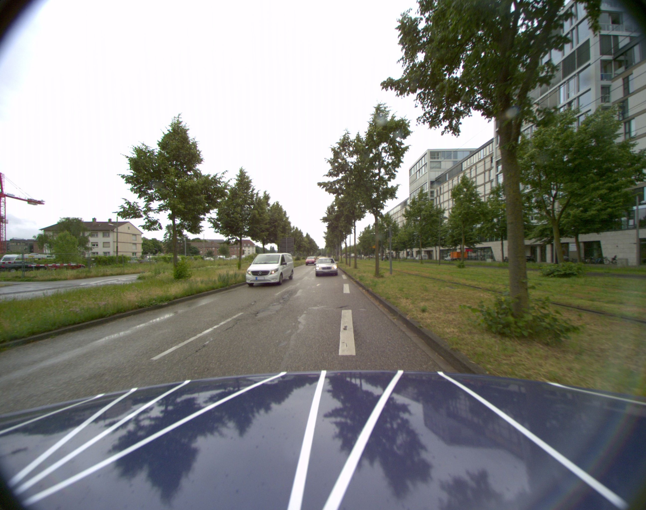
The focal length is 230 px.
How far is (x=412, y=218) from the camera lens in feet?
110

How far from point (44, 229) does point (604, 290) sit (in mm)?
103029

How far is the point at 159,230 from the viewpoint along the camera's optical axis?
1354 cm

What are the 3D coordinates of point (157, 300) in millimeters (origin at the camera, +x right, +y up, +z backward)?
(-5589, -1445, -7592)

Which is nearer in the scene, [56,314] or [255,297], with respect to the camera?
[56,314]

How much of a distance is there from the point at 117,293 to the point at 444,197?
84351 mm

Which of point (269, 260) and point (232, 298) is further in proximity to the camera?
point (269, 260)

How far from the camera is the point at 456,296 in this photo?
8.58 meters

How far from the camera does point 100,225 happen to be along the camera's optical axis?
64641 millimetres

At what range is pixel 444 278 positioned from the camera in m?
15.4

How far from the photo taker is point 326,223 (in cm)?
3406

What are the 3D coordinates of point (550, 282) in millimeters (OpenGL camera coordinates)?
(13195, -1454, -13225)

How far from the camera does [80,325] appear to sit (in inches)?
210

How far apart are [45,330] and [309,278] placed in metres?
13.5

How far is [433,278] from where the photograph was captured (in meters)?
15.4

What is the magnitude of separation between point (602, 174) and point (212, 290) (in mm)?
20195

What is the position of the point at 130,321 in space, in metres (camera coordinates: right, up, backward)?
(-5.39, -1.79, -6.31)

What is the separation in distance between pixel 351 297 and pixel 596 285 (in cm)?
1246

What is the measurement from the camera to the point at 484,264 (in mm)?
33298

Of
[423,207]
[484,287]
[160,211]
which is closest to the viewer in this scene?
[484,287]

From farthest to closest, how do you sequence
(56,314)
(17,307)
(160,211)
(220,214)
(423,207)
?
(423,207)
(220,214)
(160,211)
(17,307)
(56,314)

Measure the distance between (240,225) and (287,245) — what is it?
16650 millimetres

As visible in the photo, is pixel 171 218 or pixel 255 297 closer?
pixel 255 297
